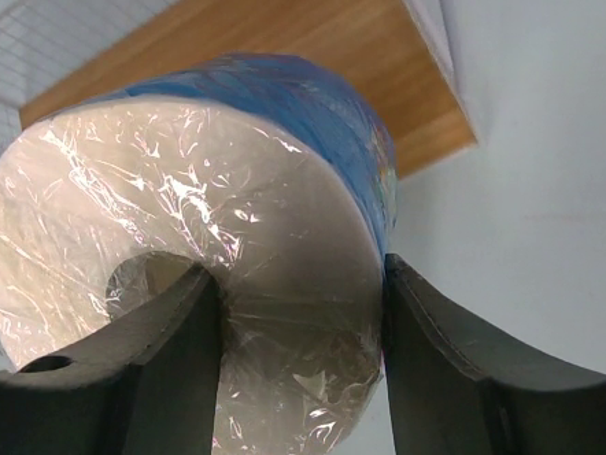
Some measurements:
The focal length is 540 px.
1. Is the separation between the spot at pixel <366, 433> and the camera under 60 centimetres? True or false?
True
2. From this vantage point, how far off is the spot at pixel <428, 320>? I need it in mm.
97 millimetres
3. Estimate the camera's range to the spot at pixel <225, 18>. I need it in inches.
14.0 inches
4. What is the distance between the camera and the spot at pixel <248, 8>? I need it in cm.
34.9 centimetres
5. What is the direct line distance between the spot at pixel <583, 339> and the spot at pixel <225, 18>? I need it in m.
0.287 metres
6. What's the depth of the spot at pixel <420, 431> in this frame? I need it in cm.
9.5 centimetres
